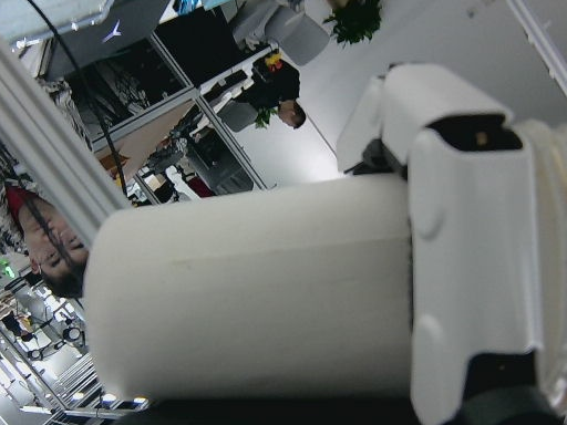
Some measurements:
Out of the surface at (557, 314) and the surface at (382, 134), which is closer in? The surface at (557, 314) is nearer.
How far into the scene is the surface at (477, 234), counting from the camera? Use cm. About 9.3 cm.
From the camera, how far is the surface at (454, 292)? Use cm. I'd estimate 9.7 cm.
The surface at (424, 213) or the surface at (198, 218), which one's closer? Going with the surface at (424, 213).
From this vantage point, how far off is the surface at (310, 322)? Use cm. Looks like 12.5 cm.
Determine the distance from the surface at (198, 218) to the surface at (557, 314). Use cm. Around 9.1 cm, point to point.
